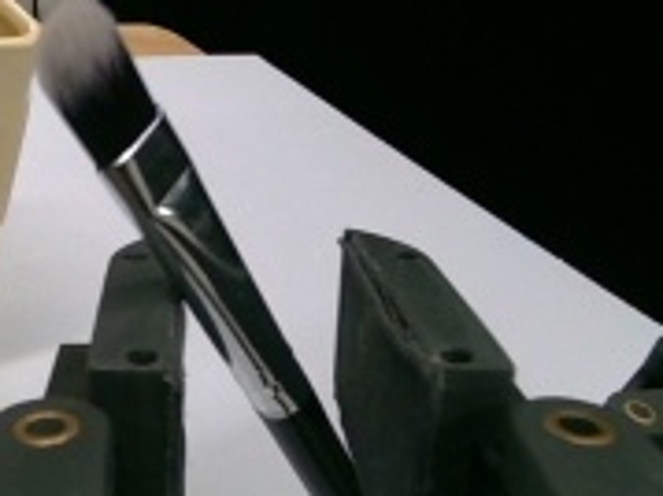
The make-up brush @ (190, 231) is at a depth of 8.5 cm.
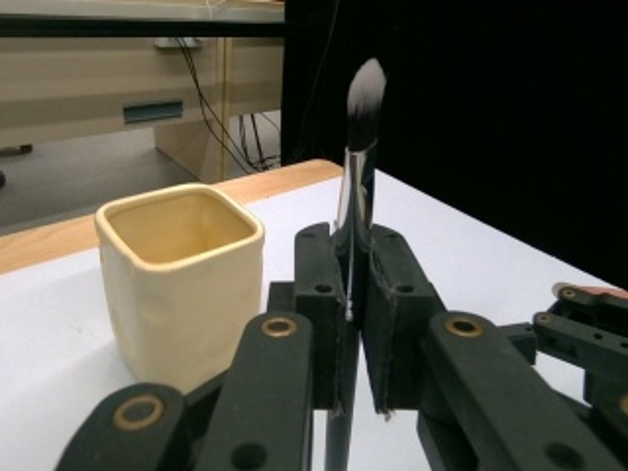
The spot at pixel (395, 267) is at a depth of 8.8 cm.
